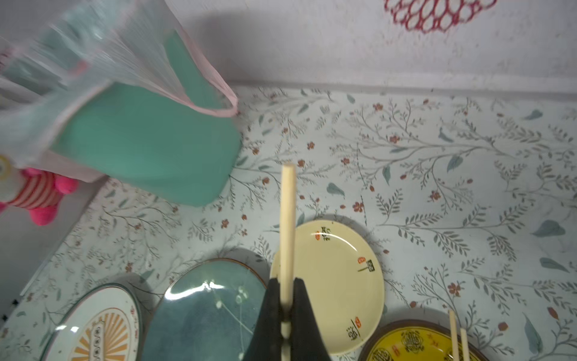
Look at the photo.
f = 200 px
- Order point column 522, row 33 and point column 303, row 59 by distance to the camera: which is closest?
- Point column 522, row 33 is closer to the camera.
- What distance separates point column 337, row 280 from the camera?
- The camera is 28.2 cm from point column 337, row 280.
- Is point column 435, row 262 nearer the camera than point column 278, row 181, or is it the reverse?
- point column 435, row 262
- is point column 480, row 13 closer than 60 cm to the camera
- yes
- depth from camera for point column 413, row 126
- 35.7 cm from the camera.
